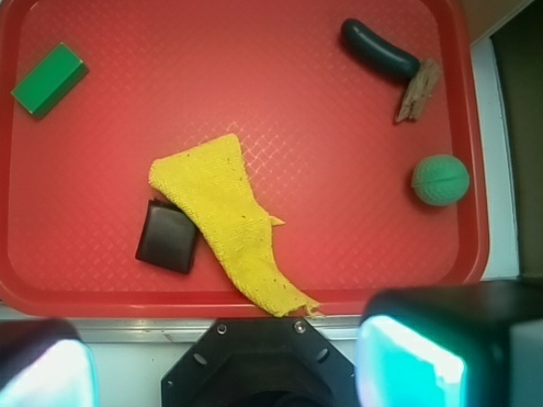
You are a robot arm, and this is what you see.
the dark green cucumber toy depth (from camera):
30 centimeters
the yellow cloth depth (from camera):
28 centimeters
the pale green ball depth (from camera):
29 centimeters
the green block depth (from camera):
29 centimeters
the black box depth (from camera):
27 centimeters
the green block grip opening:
3 centimeters
